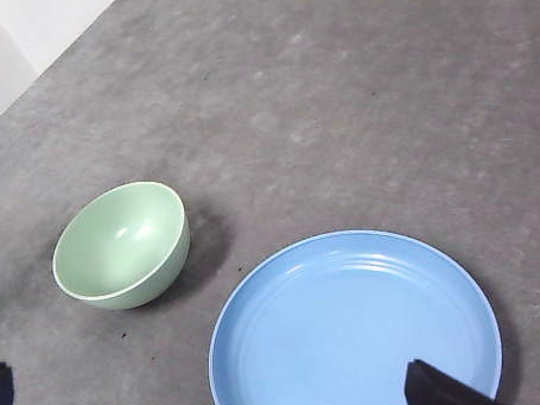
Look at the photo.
- Compute the lateral displacement of the blue plate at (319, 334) from the center of the fingertips.
a: left: 3.3 inches
b: right: 3.3 inches
- b
- In order to align with the green bowl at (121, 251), should the arm translate left or right?
a: right
b: left
- b
- Compute the distance along the gripper's forward axis from the finger tips to the blue plate.
a: 10.0 inches
b: 6.4 inches
- a
- how much further does the gripper need to advance to be level with the green bowl
a: 16.1 inches
b: 7.7 inches
c: 11.2 inches
d: 23.1 inches
- a
